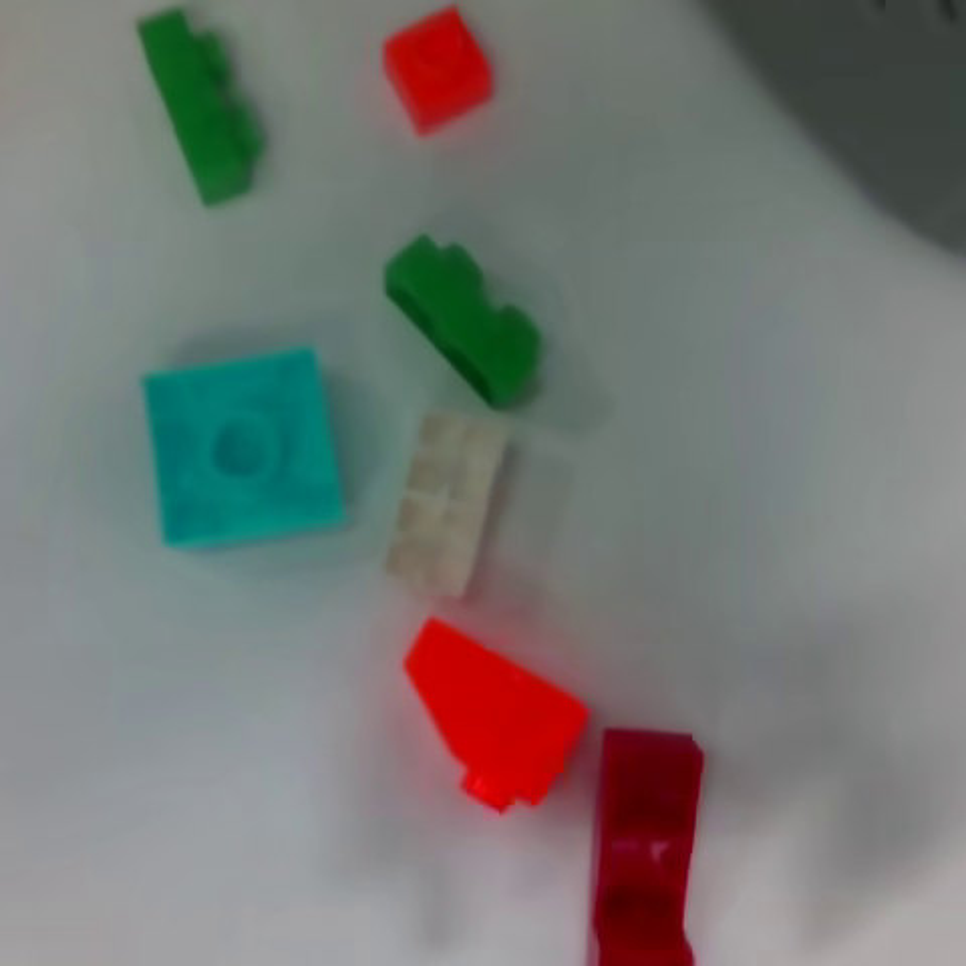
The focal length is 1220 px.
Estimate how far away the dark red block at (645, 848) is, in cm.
20.8
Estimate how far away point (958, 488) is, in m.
0.224
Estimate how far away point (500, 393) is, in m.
0.218
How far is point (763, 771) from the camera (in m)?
0.217
